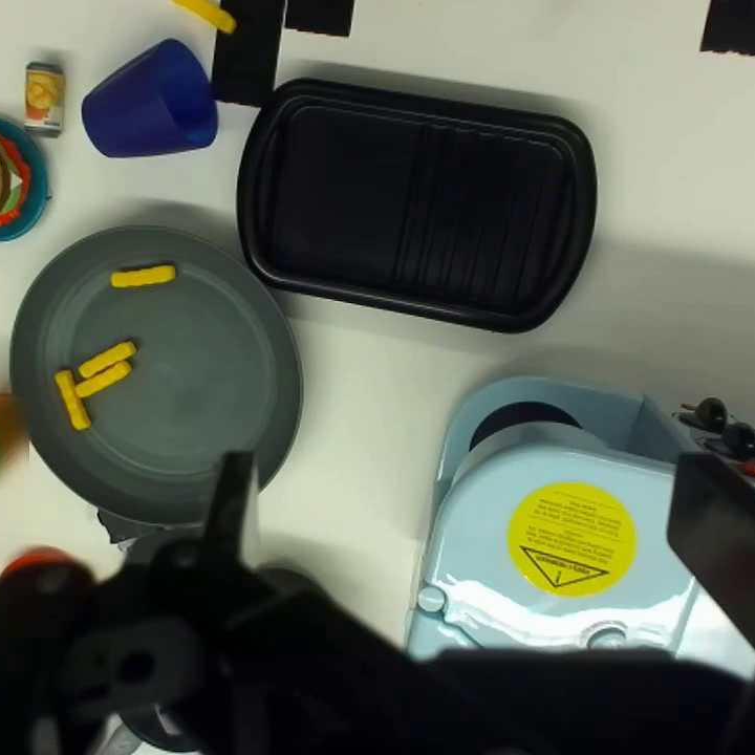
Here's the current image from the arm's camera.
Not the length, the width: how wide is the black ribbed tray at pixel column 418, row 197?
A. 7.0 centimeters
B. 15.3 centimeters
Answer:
B
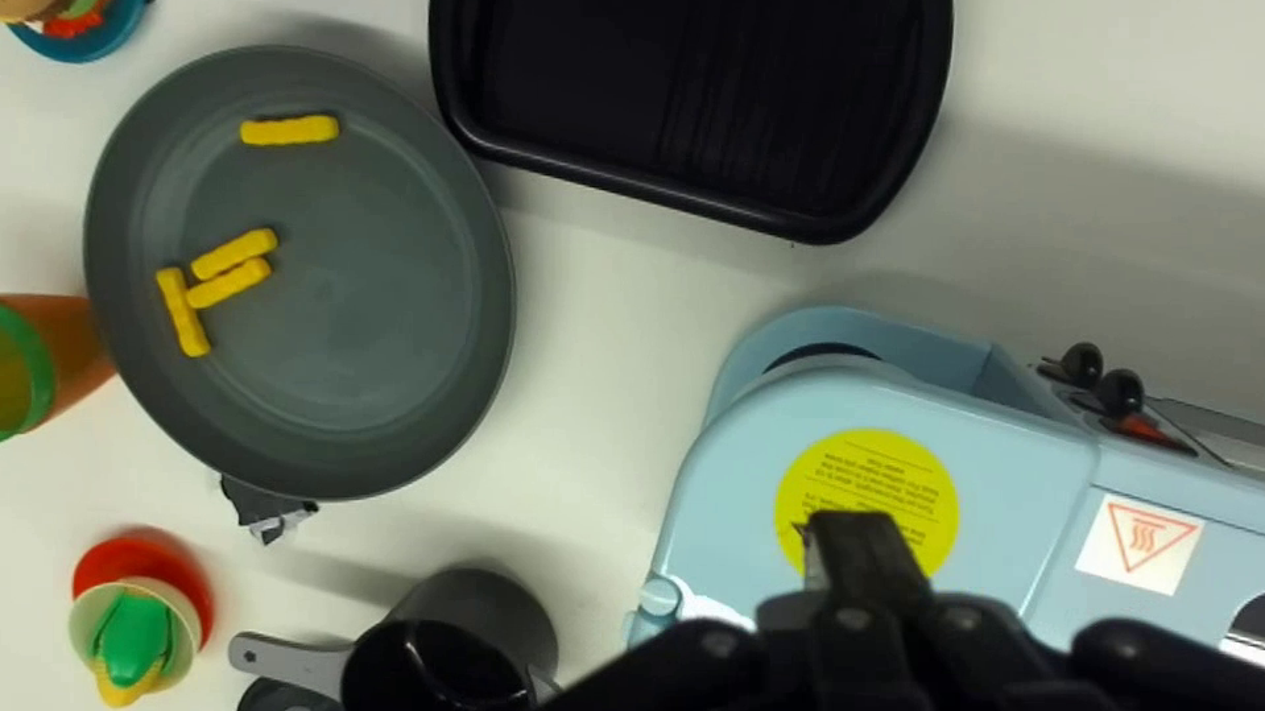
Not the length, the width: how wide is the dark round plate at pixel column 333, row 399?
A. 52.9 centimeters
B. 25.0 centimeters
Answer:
B
